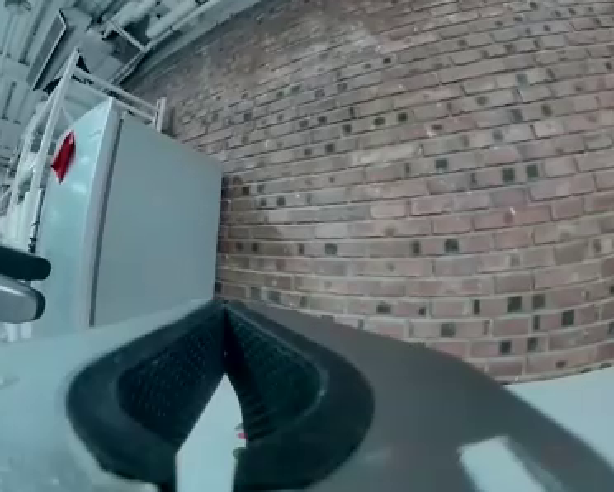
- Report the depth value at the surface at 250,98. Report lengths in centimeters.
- 100.3 centimeters
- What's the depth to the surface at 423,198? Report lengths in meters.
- 0.775 meters
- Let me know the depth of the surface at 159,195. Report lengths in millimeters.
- 667 millimeters
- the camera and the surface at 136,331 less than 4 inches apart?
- yes
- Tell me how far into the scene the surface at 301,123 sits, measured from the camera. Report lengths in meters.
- 0.913 meters
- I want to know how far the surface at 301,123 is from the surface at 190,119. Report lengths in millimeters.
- 692 millimeters
